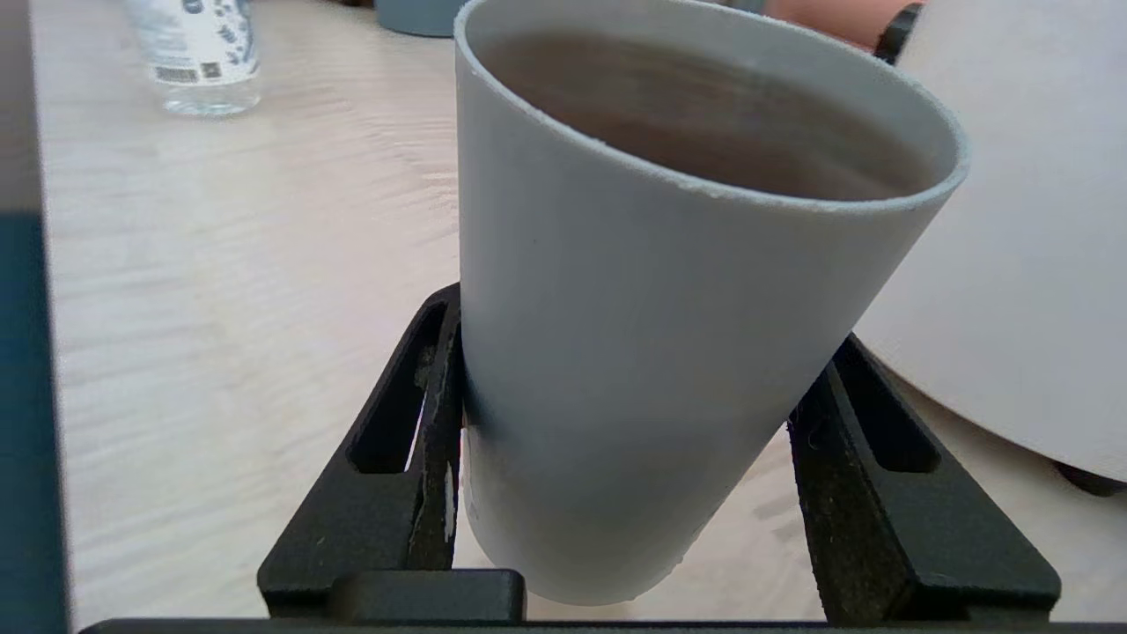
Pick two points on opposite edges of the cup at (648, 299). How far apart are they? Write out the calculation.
Real span ≈ 5.4 cm
Endpoints: (461, 304), (875, 293)
Apparent span = sqrt((875 - 461)^2 + (304 - 293)^2) = 414 px
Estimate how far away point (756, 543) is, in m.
0.188
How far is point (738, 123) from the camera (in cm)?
10.4
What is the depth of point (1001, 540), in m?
0.064
